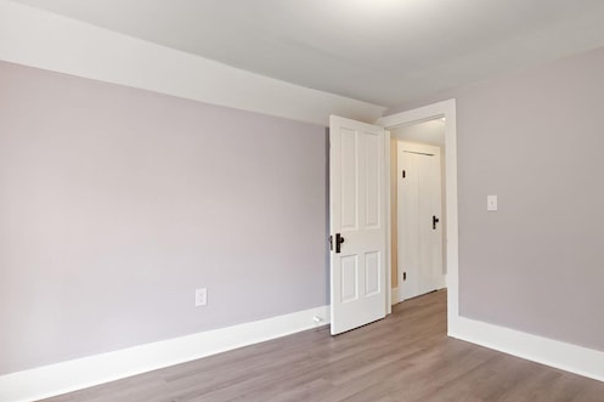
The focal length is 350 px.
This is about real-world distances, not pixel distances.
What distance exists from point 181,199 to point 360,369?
1.80 metres

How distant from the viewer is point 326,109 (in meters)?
3.40

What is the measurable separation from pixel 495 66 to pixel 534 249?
1.42 metres

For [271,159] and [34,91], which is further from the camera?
[271,159]

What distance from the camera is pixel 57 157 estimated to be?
2311 mm

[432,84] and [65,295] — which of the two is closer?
[65,295]

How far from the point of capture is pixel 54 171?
7.55ft

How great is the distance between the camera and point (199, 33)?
2.24 metres

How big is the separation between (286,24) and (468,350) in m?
2.71

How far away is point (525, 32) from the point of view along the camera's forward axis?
2.08m

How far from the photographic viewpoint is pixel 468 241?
2.90 metres

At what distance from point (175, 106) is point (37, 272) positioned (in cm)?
139

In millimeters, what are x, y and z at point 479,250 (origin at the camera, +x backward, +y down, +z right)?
(-2832, 424, 1510)

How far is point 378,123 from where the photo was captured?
12.2 ft

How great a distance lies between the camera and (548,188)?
2425 mm

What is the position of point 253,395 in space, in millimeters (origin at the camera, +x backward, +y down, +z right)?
(-2128, 1187, -288)

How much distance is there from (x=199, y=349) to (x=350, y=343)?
3.96 ft

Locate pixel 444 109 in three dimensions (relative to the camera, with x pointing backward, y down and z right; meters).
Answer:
(-3.09, -0.82, 1.30)

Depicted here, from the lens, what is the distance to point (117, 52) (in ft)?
7.70

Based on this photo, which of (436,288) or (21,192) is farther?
(436,288)

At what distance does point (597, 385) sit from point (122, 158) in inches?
136

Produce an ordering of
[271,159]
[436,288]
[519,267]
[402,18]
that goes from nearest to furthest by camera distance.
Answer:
[402,18] < [519,267] < [271,159] < [436,288]

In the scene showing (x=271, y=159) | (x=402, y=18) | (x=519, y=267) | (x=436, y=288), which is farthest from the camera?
(x=436, y=288)
